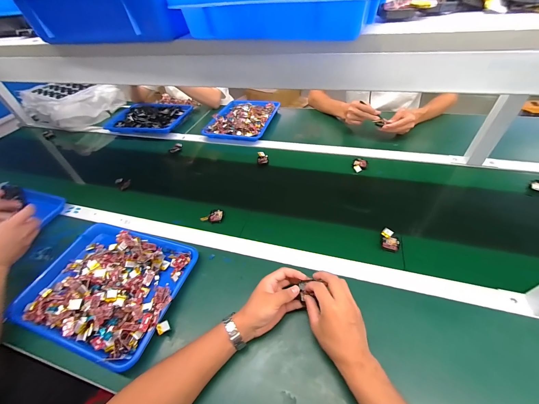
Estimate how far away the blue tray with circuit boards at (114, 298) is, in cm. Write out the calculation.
Endpoints: (134, 230), (65, 347)
True span ≈ 29.8 cm
Span in the image = sqrt((134 - 65)^2 + (347 - 230)^2) = 136 px
Focal length ≈ 240 px
Depth = focal length * true span / span in the image = 240 * 29.8 / 136 = 52.6 cm
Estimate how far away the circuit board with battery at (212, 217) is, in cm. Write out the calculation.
Endpoints: (199, 218), (223, 218)
True span ≈ 6.3 cm
Span in the image = 223 - 199 = 24 px
Depth = focal length * true span / span in the image = 240 * 6.3 / 24 = 63.0 cm
